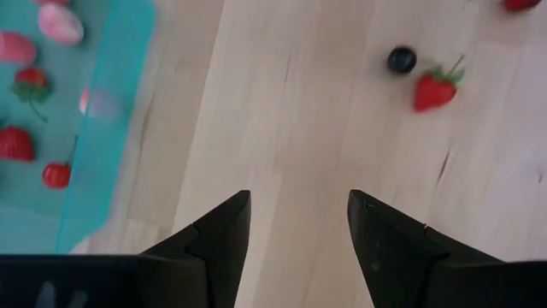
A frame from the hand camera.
Q: Tell me the horizontal and vertical moves to align the end effector with the small dark round fruit. I need it in cm. Tell me briefly.
A: Roughly 10.1 centimeters right and 5.4 centimeters up.
Q: Give the along-axis distance from the fingertip plane to the strawberry located at <436, 86>. I need it in cm. Tell me briefly.
A: Roughly 14.6 centimeters ahead of the tips.
Q: Where does the strawberry located at <436, 86> lie vertically with respect to the gripper's line of approach, according to the wrist camera? I need it in cm. Tell me briefly.
A: Estimate: 3.2 centimeters up.
Q: Right or left: which way to slide the gripper toward the strawberry located at <436, 86>? Tell me briefly.
A: Easy: right.
Q: Looking down the gripper's axis, how far ahead of the tips is the small dark round fruit? I need it in cm. Tell me briefly.
A: The small dark round fruit: 16.3 centimeters.
